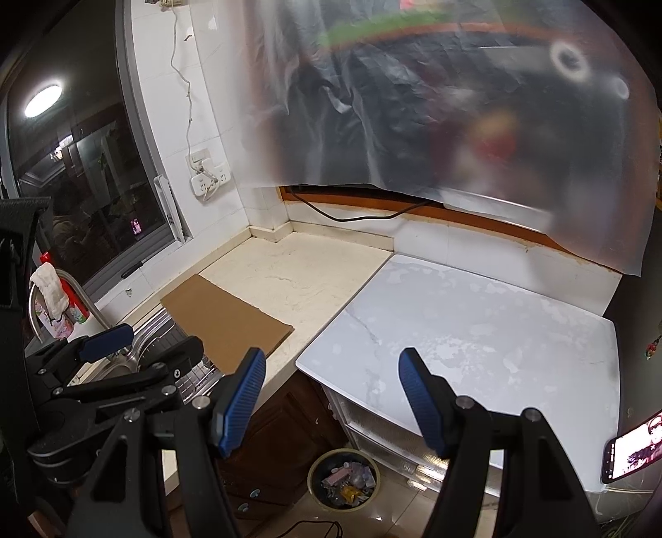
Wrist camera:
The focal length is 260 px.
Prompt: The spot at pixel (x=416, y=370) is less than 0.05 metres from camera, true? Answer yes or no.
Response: No.

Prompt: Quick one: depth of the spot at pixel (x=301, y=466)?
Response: About 0.650 metres.

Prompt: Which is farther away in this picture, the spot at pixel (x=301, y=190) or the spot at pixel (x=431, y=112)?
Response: The spot at pixel (x=301, y=190).

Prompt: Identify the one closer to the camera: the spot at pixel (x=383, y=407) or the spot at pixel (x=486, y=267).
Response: The spot at pixel (x=383, y=407).

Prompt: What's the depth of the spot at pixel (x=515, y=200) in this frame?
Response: About 0.336 metres.

